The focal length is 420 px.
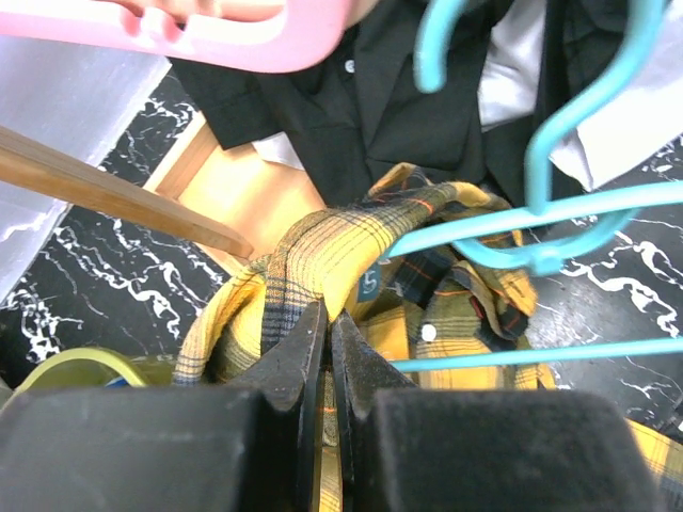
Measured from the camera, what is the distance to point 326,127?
404 mm

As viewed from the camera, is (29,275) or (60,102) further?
(29,275)

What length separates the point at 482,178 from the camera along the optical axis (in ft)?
1.417

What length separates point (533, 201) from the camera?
0.467 ft

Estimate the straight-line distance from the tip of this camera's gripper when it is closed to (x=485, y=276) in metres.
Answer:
0.219

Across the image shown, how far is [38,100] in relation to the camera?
1.569 feet

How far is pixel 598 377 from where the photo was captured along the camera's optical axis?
0.409 metres

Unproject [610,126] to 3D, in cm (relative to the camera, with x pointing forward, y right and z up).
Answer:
(40.6, 27.2, 13.0)

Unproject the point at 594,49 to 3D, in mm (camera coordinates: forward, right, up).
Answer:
(321, 203, 163)

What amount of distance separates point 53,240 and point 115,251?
103 millimetres

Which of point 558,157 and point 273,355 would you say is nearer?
point 273,355

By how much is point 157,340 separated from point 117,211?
0.274 m

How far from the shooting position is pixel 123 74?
536mm

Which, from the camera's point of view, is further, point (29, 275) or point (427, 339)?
point (29, 275)

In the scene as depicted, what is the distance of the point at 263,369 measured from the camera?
0.283 ft

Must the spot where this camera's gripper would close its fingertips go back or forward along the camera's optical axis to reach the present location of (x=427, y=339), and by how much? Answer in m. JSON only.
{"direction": "forward", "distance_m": 0.165}

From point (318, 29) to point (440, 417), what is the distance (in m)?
0.096

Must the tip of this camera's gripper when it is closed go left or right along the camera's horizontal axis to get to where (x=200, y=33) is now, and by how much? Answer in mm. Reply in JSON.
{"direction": "left", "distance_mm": 35}

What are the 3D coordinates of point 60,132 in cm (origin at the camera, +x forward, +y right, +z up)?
(51.7, -34.2, 15.8)

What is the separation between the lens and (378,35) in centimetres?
36.0

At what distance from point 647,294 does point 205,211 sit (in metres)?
0.490

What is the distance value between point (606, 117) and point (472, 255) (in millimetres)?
349

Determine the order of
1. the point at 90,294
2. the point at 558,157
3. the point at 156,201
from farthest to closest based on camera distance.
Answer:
1. the point at 90,294
2. the point at 558,157
3. the point at 156,201

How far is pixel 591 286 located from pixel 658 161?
5.70 inches

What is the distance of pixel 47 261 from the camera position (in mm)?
567

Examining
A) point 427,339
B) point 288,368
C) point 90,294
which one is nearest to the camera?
point 288,368

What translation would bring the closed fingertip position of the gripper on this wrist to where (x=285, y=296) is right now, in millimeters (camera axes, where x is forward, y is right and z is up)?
(1, -15, 6)
